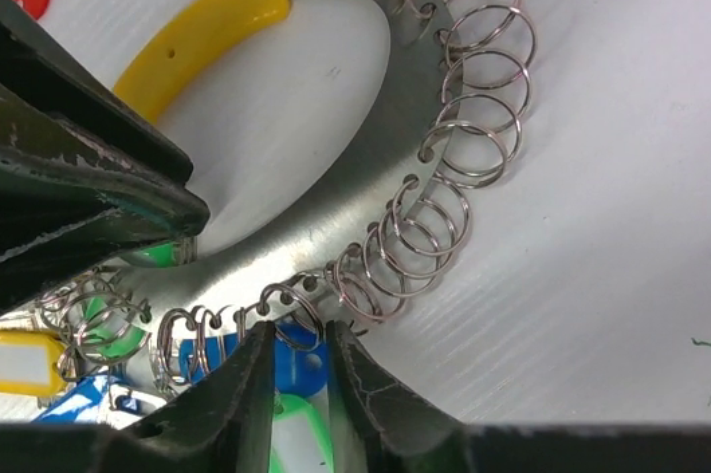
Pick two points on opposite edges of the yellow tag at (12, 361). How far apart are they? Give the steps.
Real span ≈ 2.2 cm
Opposite edges: (12, 331), (12, 393)
Apparent span = 393 − 331 = 62 px
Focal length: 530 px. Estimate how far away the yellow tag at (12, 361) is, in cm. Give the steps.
Depth = focal length × real span / apparent span = 530 × 2.2 / 62 = 18.8 cm
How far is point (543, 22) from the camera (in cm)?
13.6
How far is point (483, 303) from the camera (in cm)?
14.5
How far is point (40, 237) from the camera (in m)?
0.11
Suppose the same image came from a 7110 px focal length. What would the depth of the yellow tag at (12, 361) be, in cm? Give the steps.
Depth = focal length × real span / apparent span = 7110 × 2.2 / 62 = 252.3 cm
